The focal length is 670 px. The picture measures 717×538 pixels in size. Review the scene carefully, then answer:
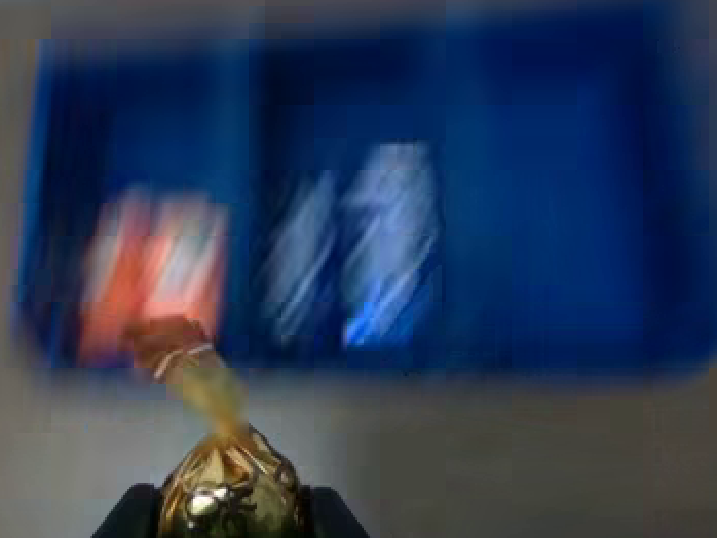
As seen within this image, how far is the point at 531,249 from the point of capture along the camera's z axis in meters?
0.337

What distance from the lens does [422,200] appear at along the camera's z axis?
33.3 centimetres

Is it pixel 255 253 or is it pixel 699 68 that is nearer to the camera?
pixel 255 253

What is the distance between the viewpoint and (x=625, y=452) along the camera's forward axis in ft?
1.059

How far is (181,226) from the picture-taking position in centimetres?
31.6

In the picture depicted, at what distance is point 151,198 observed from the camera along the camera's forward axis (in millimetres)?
322

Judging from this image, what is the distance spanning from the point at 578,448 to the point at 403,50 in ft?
0.663

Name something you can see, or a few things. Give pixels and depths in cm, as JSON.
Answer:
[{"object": "gold-wrapped candy", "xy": [231, 504], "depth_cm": 8.0}, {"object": "tray", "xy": [578, 175], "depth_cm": 35.3}]

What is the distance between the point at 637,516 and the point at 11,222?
33.9 cm

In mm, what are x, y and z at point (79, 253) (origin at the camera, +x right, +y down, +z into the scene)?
(-135, -8, 309)

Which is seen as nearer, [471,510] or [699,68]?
[471,510]

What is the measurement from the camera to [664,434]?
326mm

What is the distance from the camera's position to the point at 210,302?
306mm

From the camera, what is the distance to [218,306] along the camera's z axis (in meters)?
0.306

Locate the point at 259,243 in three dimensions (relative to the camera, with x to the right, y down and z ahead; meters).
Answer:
(-0.048, -0.012, 0.319)

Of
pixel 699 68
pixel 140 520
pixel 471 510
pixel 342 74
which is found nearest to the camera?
pixel 140 520

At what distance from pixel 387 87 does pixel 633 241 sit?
0.454 ft

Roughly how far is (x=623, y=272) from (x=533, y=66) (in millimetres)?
109
